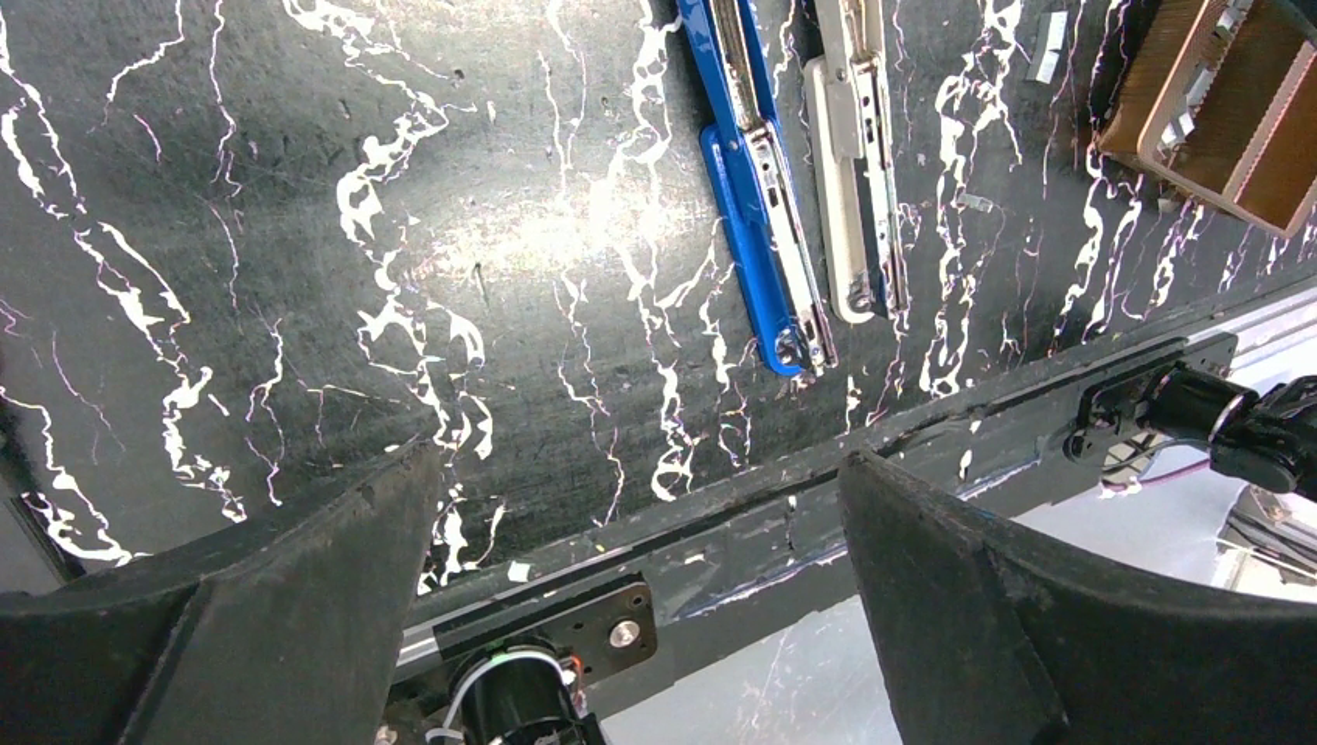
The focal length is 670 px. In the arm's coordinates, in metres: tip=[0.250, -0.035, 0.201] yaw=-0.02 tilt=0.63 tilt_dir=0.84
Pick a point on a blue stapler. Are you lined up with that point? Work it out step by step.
Blue stapler: pixel (743, 135)
Where the gripper would land, going straight down: (462, 269)
Gap right in the picture ≈ 0.127 m
Gap up in the picture ≈ 0.055 m
Picture right, in the arm's axes = (cos(yaw), sin(yaw)) = (cos(-0.02), sin(-0.02)) = (1.000, -0.020)
Picture up, in the arm's axes = (-sin(yaw), cos(yaw)) = (0.020, 1.000)
Move = gap right * picture right + gap up * picture up = 0.127 * (1.000, -0.020) + 0.055 * (0.020, 1.000) = (0.128, 0.052) m
Target = tip + move = (0.250, -0.035) + (0.128, 0.052) = (0.378, 0.017) m
Length of the move = sqrt(0.128^2 + 0.052^2) = 0.138 m
Lined up (within 0.02 m)? 0.138 >= 0.02, so no
